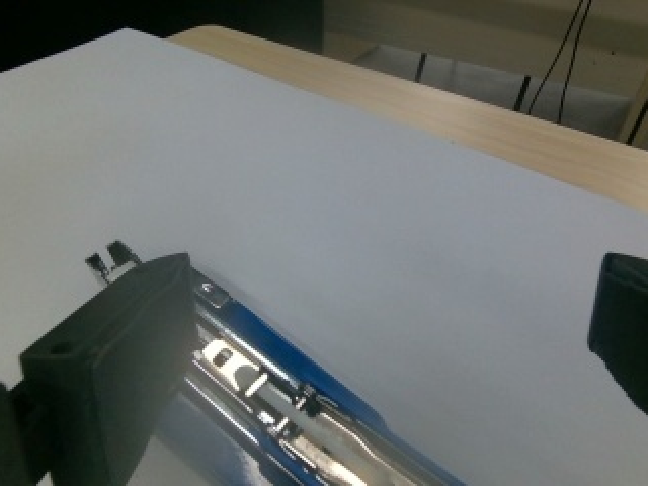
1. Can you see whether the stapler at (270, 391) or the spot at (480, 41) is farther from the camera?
spot at (480, 41)
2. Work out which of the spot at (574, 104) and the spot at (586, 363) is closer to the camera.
spot at (586, 363)
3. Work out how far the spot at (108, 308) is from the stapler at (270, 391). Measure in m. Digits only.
0.080
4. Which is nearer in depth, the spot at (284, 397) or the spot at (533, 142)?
spot at (284, 397)
